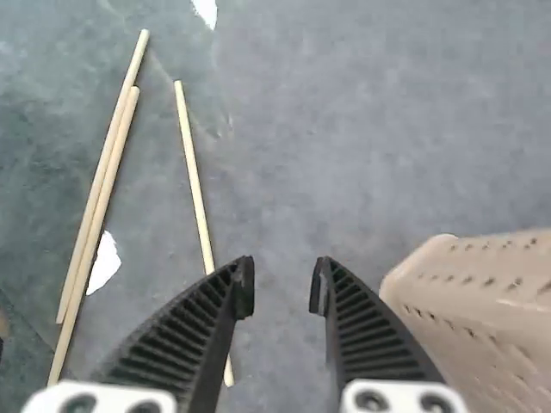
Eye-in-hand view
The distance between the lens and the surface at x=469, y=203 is 26.9 centimeters.
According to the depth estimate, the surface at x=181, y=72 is 26.5 centimeters from the camera.
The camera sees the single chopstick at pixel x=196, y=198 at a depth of 25.2 centimeters.
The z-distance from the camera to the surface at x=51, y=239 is 24.1 centimeters.
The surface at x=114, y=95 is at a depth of 25.9 centimeters.
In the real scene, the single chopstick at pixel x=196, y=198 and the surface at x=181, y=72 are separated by 8.8 centimeters, point to point.
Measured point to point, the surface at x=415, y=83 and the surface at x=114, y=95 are 20.8 centimeters apart.
